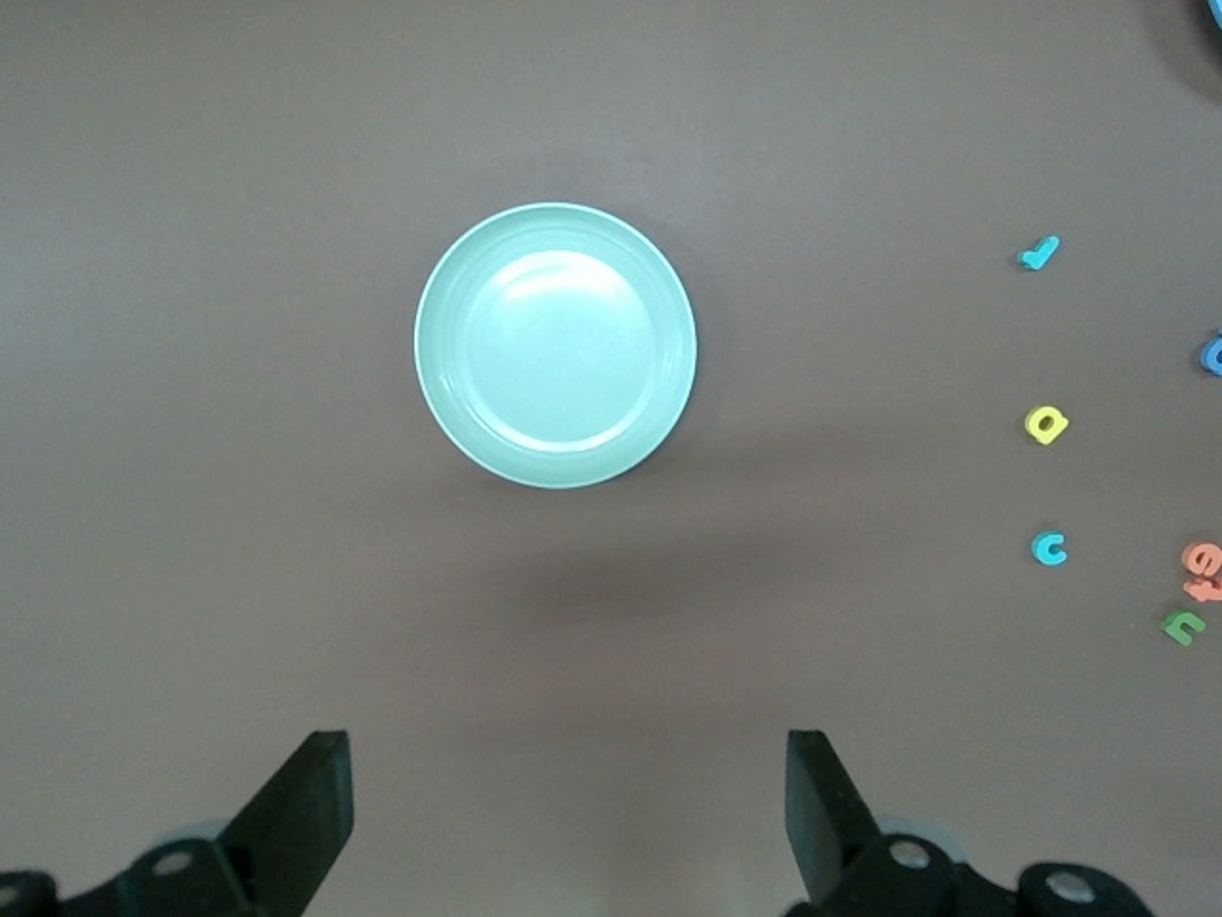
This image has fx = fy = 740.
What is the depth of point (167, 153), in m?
0.52
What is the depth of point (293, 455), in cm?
56.3
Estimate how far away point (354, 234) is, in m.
0.53
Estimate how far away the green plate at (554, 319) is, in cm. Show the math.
True size ≈ 19.6 cm
Edges: (555, 203), (555, 486)
Apparent size = 486 − 203 = 283 px
Depth = focal length × true size ÷ apparent size = 740 × 19.6 ÷ 283 = 51.3 cm
